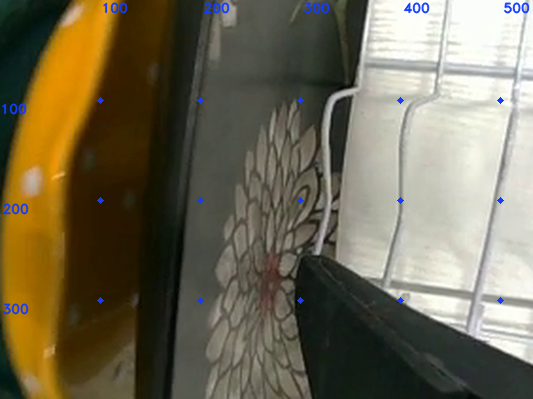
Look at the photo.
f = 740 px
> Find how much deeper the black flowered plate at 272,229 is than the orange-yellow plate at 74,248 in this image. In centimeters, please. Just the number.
3.3
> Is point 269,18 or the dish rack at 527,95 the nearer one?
point 269,18
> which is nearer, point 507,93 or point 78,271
point 78,271
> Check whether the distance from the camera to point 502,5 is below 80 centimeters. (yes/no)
Yes
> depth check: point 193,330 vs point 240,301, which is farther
point 240,301
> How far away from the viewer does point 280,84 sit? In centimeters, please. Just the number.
19.2
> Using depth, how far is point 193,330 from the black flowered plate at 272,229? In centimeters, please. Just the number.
5.4
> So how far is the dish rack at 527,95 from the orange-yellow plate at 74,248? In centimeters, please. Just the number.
23.4
